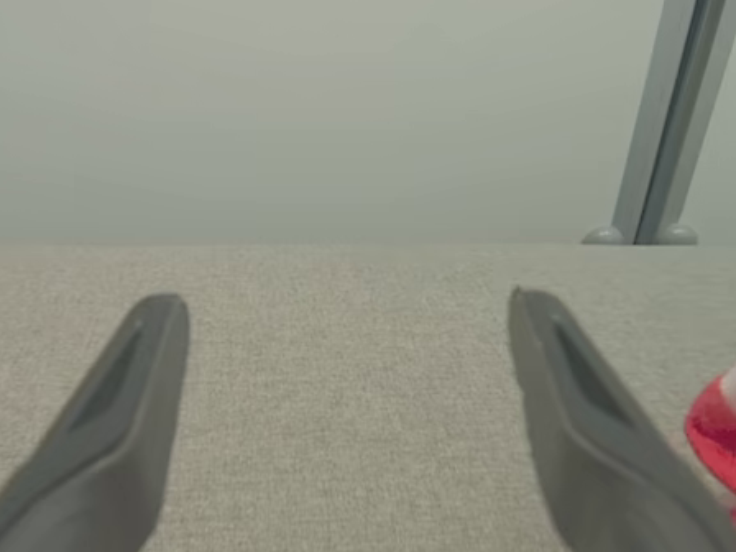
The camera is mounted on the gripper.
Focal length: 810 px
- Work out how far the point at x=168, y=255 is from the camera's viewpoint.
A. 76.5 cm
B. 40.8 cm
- B.
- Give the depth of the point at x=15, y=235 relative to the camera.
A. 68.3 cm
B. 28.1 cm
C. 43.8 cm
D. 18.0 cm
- A.
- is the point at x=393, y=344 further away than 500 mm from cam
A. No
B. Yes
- A.
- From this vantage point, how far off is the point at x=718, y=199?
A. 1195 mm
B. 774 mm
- B.
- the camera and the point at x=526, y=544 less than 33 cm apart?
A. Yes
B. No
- A.
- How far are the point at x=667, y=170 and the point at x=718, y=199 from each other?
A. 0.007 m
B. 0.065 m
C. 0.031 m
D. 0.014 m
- B.
